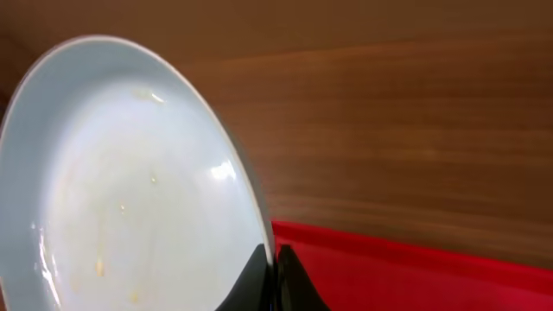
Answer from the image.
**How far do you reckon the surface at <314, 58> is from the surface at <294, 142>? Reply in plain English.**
Straight-line distance, the surface at <314, 58> to the surface at <294, 142>: 14.3 cm.

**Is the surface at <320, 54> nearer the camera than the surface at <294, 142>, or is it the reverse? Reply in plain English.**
Of the surface at <320, 54> and the surface at <294, 142>, the shallower in depth is the surface at <294, 142>.

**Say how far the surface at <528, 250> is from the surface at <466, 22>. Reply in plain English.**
In the real scene, the surface at <528, 250> and the surface at <466, 22> are separated by 25.7 cm, point to point.

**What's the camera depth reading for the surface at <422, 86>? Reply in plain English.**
The surface at <422, 86> appears at a camera distance of 33.0 cm.

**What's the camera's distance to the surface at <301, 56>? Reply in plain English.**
From the look of it, the surface at <301, 56> is 41.8 cm from the camera.

